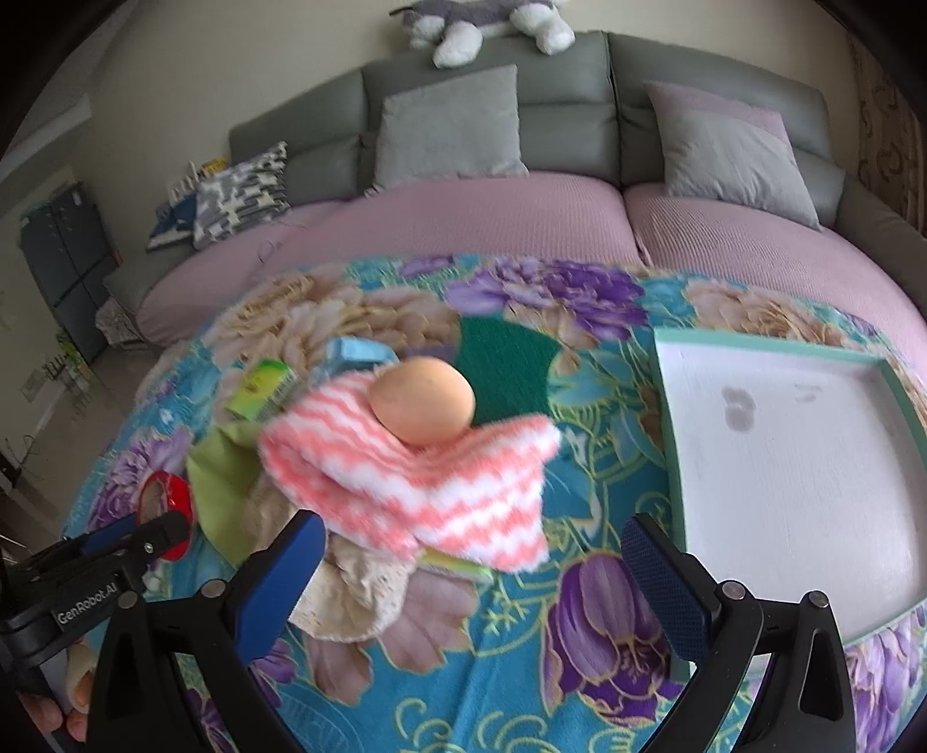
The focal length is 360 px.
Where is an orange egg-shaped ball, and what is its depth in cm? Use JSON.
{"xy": [422, 400], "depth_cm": 16.2}
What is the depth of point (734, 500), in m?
0.167
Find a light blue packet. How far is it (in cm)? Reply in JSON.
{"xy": [354, 353], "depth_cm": 21.9}
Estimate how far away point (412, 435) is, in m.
0.178
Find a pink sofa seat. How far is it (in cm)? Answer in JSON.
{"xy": [464, 220], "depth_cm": 51.2}
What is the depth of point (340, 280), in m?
0.424
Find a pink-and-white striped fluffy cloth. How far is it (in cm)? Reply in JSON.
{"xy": [416, 492], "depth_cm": 13.4}
